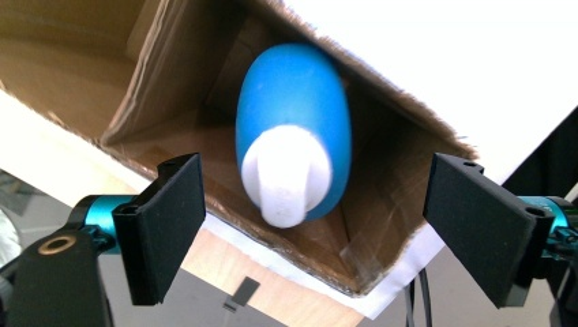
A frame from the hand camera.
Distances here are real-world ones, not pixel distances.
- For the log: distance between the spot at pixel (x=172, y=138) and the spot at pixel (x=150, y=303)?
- About 14.4 cm.
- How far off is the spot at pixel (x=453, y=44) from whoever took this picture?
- About 26.7 cm.
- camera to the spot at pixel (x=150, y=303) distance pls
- About 7.4 cm.
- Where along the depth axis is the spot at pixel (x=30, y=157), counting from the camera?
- About 34.9 cm.
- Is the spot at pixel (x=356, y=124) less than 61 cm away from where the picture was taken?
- Yes.
